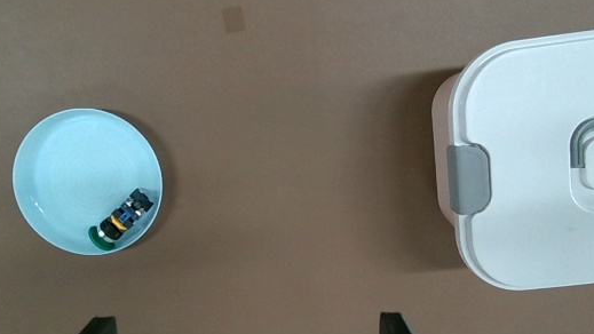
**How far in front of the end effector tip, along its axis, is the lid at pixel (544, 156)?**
Approx. 244 mm.

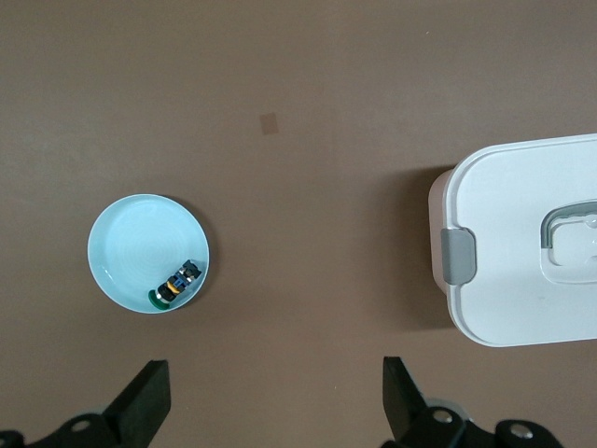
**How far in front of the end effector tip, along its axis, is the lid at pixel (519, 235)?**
Approx. 246 mm.

